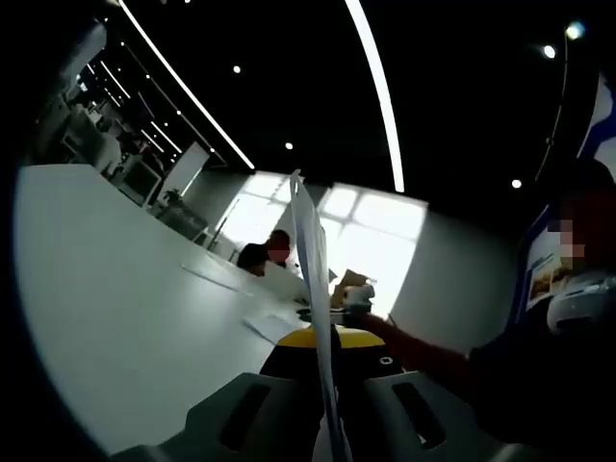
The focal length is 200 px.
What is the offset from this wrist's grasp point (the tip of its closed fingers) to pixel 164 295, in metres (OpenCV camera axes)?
(-0.217, 0.037, 0.082)

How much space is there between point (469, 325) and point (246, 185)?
202.31 inches

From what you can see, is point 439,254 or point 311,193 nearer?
point 439,254

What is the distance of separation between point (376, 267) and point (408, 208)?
108.0 cm

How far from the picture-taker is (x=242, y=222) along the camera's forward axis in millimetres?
4009

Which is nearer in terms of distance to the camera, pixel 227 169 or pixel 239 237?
pixel 239 237

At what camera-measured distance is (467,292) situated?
6.468 feet

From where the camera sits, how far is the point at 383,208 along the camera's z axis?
10.134ft

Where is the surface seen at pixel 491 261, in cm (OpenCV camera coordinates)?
(225.5, 38.9, 201.7)

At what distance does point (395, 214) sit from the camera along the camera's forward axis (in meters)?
2.959

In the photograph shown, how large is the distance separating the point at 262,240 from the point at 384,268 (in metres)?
2.170

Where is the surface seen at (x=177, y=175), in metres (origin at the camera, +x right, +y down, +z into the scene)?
(-3.901, -1.516, 4.258)

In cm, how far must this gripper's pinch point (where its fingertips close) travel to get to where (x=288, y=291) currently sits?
111.3

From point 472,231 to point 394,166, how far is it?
1.482 m

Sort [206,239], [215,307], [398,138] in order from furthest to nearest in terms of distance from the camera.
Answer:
1. [206,239]
2. [398,138]
3. [215,307]

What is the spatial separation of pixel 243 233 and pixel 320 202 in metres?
1.668

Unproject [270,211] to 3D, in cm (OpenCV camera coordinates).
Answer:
(-103.3, -41.5, 391.1)

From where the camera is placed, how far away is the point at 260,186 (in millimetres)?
4525

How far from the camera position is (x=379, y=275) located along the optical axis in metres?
2.525

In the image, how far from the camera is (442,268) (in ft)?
7.439

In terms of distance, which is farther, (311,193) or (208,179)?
(208,179)

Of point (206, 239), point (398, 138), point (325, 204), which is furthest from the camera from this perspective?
point (325, 204)

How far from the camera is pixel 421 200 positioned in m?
2.945

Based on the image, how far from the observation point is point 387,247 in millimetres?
2706

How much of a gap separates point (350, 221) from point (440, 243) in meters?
1.399

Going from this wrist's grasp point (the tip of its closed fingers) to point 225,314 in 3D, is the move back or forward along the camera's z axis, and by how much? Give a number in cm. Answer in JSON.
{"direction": "forward", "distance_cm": 18.9}

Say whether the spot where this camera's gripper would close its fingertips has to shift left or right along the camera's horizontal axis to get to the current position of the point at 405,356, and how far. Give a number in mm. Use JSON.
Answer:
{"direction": "right", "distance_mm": 196}
